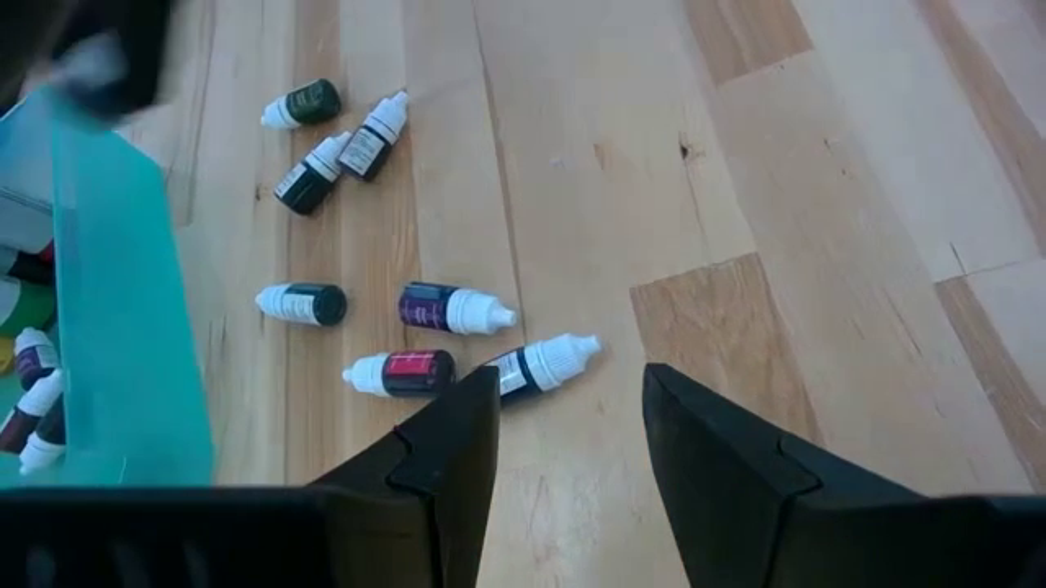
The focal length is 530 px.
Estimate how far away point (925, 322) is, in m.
0.16
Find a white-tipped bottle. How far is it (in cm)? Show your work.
Position in the image: (543, 365)
Endpoints: (539, 342), (556, 387)
Span in pixels = sqrt((556 - 539)**2 + (387 - 342)**2) = 48 px
Real span ~ 1.7 cm
Distance from the camera = focal length * real span / span in pixels = 530 * 1.7 / 48 = 18.8 cm
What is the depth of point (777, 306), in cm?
17.6
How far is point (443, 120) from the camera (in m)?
0.26
